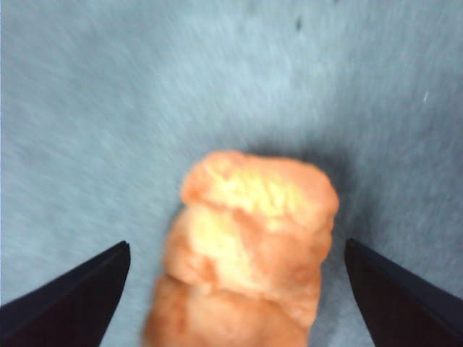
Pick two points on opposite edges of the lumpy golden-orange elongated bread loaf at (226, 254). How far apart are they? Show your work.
Physical size ≈ 5.5 cm
Endpoints: (166, 242), (321, 274)
Size in pixels = √((321 − 166)² + (274 − 242)²) = 158 px
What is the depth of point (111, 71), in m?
0.162
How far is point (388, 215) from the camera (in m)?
0.136
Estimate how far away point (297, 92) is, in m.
0.149
